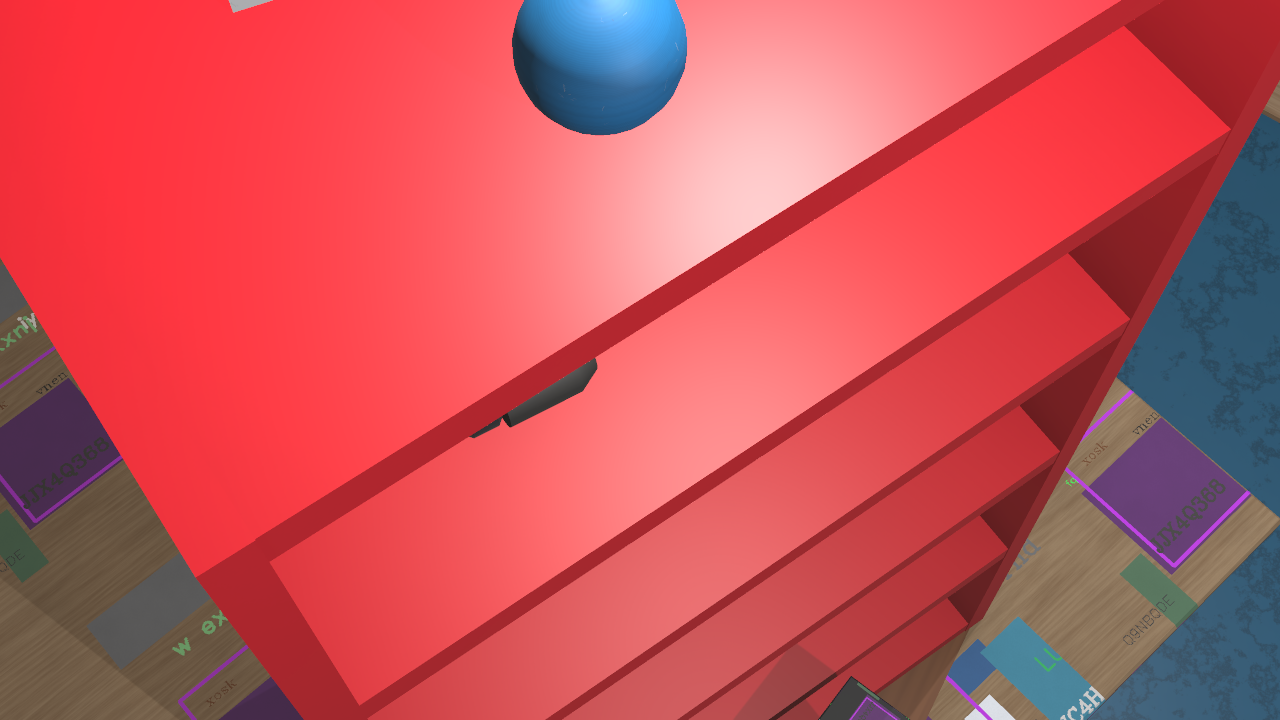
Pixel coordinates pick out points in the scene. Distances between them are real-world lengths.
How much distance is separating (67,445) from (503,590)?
71.2 centimetres

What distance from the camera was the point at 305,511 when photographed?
1.174 feet

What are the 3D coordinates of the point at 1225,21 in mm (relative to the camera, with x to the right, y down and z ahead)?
(183, -106, 528)

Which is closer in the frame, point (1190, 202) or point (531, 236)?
point (531, 236)

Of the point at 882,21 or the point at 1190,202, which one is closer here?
the point at 882,21

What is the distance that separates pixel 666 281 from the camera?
379 mm

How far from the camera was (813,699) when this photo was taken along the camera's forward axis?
1017 millimetres

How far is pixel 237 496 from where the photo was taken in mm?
358

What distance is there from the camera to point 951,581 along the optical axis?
90.8cm

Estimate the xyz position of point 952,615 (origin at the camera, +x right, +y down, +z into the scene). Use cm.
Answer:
(19.2, 15.7, 103.9)

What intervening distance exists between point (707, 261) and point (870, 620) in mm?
551

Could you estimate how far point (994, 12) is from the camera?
411mm

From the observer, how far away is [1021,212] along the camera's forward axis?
1.779 feet

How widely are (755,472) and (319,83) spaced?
0.962 feet

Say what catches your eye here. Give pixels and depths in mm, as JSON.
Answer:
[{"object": "ball", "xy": [599, 60], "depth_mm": 365}]

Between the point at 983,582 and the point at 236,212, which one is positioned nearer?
the point at 236,212

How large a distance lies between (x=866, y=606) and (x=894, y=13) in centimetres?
54.0

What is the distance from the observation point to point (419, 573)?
491 millimetres
